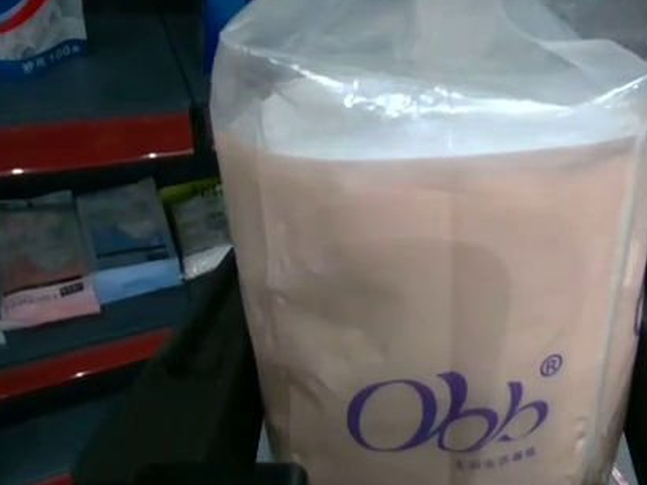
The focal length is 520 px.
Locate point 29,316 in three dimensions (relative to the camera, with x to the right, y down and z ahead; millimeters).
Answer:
(-389, 99, 749)

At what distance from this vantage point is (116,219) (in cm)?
80.9

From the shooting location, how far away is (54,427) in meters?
1.016

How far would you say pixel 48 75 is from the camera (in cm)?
47.4

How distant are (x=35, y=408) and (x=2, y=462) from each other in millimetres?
97

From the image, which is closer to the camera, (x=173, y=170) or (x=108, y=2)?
(x=108, y=2)

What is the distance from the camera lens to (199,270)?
0.794 m

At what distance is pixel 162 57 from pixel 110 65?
4.6 cm

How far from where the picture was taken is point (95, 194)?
0.832 m

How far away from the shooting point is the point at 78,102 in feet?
1.518

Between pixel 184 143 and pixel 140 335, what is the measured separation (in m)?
0.391

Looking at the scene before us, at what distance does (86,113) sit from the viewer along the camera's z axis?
45.8 cm

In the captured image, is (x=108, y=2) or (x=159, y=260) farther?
(x=159, y=260)

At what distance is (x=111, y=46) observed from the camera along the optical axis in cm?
50.4

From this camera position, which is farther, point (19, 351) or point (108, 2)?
point (19, 351)

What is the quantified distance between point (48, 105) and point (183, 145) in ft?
0.351

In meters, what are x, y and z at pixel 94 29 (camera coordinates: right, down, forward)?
(-0.211, -0.199, 0.512)

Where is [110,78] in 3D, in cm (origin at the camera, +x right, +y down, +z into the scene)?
(-18.5, -14.5, 48.2)

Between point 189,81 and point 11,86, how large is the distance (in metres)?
0.139

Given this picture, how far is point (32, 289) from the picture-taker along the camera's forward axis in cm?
74.9

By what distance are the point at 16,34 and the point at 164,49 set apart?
0.119 meters
